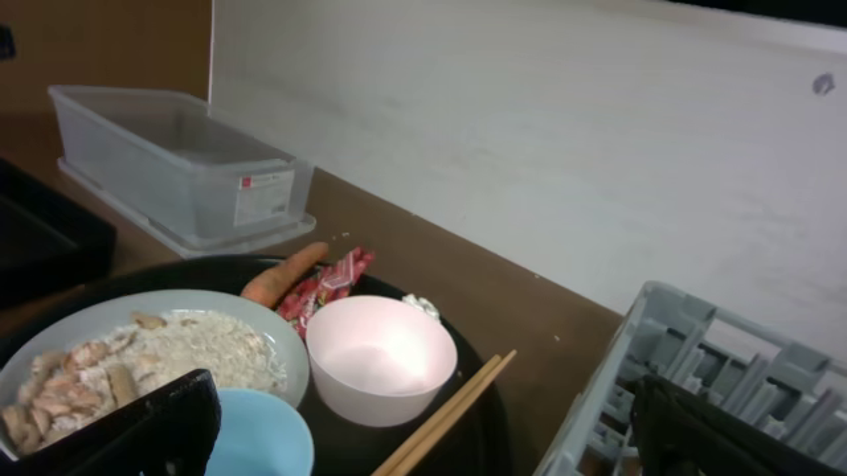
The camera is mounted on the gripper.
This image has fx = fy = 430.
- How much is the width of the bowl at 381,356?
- 11.7 cm
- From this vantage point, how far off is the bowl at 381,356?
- 39.0 cm
